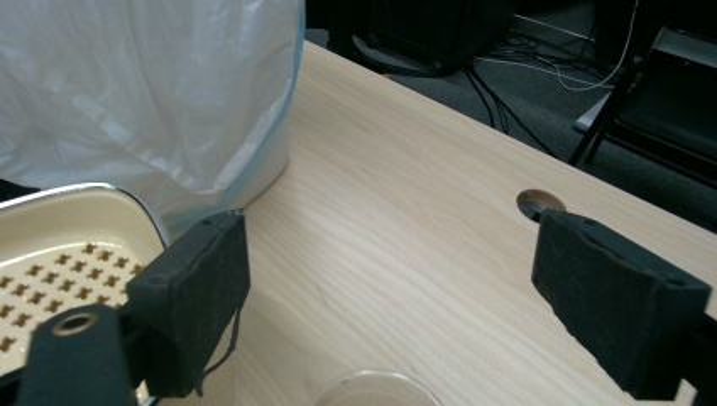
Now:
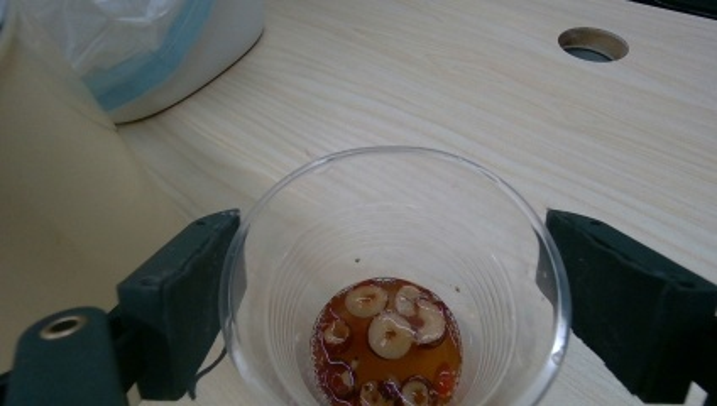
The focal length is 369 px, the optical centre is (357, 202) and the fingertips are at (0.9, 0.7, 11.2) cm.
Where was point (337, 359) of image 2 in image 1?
out of view
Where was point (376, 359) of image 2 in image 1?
out of view
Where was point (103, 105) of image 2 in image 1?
[167, 232]
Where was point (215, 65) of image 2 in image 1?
[251, 195]
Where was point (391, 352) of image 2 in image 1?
out of view
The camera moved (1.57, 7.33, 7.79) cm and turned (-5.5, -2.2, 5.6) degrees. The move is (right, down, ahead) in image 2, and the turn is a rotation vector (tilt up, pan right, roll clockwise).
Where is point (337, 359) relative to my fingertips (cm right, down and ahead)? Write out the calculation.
Match in image 1: out of view, so can't triangulate
Depth ≈ 11.6 cm
Right of the camera = (x - centre x) × depth / focal length = (337 - 357) × 11.6 / 369 = -0.6 cm
Down from the camera = (y - centre y) × depth / focal length = (359 - 202) × 11.6 / 369 = 4.9 cm
Offset = (right, down, depth) - fingertips = (-0.6, 4.9, 11.6) - (0.9, 0.7, 11.2) = (-1.5, 4.2, 0.4) cm
Between the fingers? no
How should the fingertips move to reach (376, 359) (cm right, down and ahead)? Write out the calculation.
Match in image 1: out of view, so can't triangulate
Depth ≈ 12.7 cm
Right of the camera = (x - centre x) × depth / focal length = (376 - 357) × 12.7 / 369 = 0.7 cm
Down from the camera = (y - centre y) × depth / focal length = (359 - 202) × 12.7 / 369 = 5.4 cm
Offset = (right, down, depth) - fingertips = (0.7, 5.4, 12.7) - (0.9, 0.7, 11.2) = (-0.2, 4.7, 1.5) cm
Between the fingers? no
